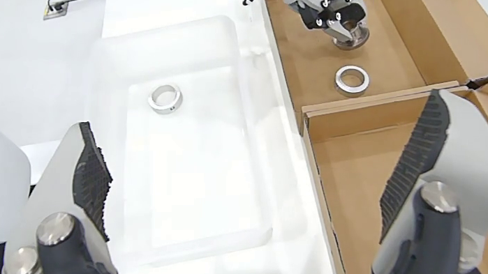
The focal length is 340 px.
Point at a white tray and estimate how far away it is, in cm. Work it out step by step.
Position in the image: (188, 182)
Edge pixels: (153, 30), (195, 257)
Apparent size = √((195 - 153)² + (257 - 30)²) = 231 px
Actual size ≈ 30.9 cm
Depth = focal length · actual size / apparent size = 340 · 30.9 / 231 = 45.5 cm
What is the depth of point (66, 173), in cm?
9.5
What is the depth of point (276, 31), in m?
0.571
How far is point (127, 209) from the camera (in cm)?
43.3
